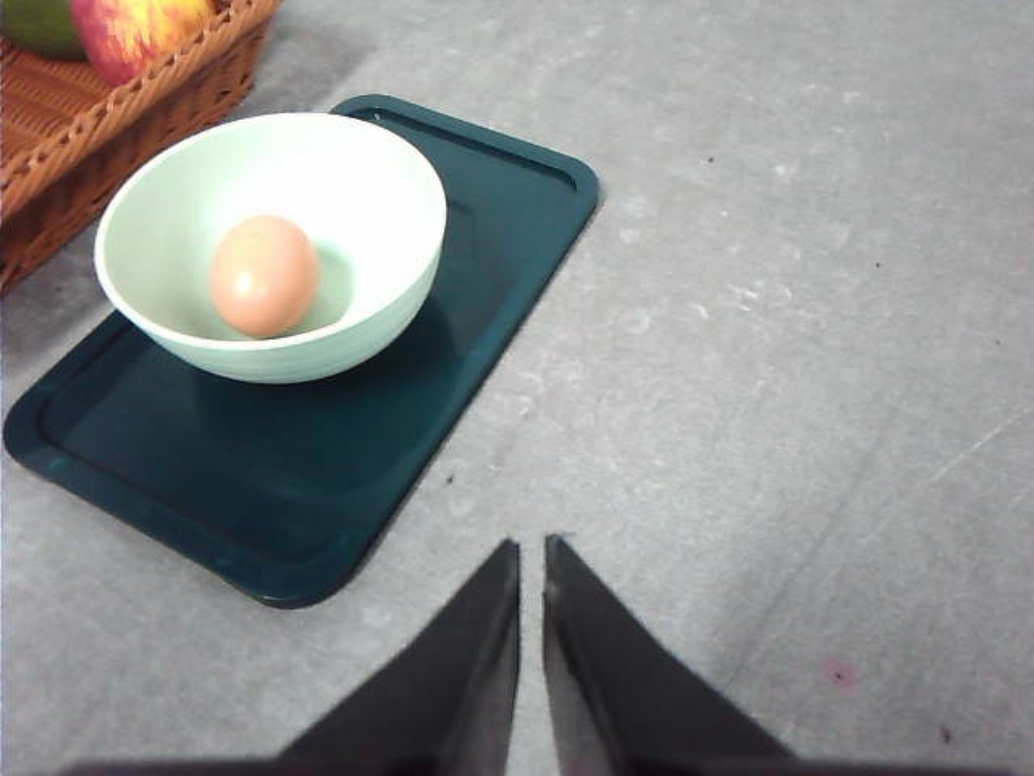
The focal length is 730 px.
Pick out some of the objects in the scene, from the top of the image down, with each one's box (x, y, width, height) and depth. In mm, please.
brown wicker basket: [0, 0, 281, 294], 315 mm
dark green tray: [5, 95, 593, 513], 288 mm
light green bowl: [95, 113, 351, 270], 338 mm
brown egg: [210, 215, 110, 123], 300 mm

